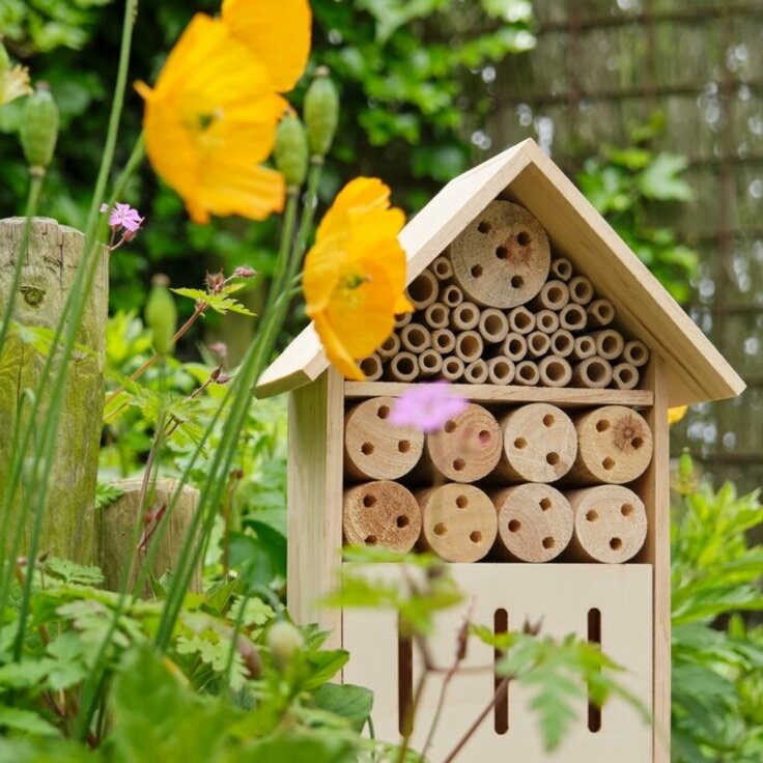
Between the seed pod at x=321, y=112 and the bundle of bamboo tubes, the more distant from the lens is the bundle of bamboo tubes.
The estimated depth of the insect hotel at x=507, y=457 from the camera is 0.867 meters.
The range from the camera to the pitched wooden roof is 0.893 meters.
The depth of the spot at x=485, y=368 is 0.875 meters.
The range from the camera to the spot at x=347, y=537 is 0.837 meters.
